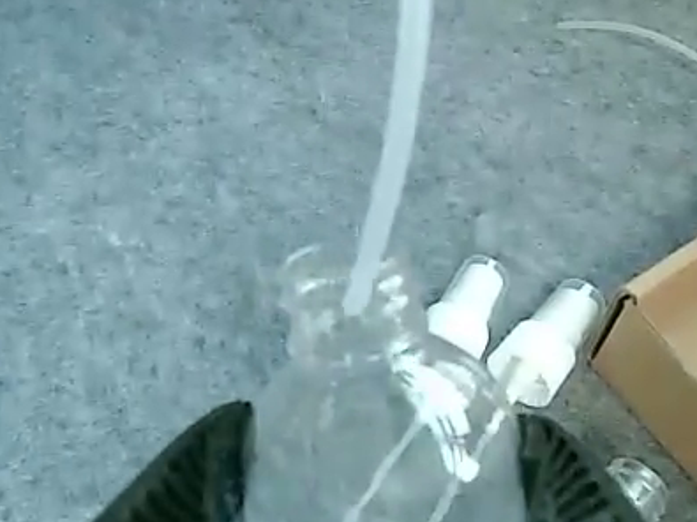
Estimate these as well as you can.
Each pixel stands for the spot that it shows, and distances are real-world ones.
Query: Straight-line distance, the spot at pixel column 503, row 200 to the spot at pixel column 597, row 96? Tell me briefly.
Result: My estimate is 2.9 in.
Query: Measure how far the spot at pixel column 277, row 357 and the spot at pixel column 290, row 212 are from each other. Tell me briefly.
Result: Approximately 2.3 in.
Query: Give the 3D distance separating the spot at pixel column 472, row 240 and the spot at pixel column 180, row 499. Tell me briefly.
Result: Best guess: 7.6 in.
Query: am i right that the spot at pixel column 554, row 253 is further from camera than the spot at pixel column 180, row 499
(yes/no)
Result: yes
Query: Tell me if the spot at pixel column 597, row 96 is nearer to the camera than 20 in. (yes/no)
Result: yes
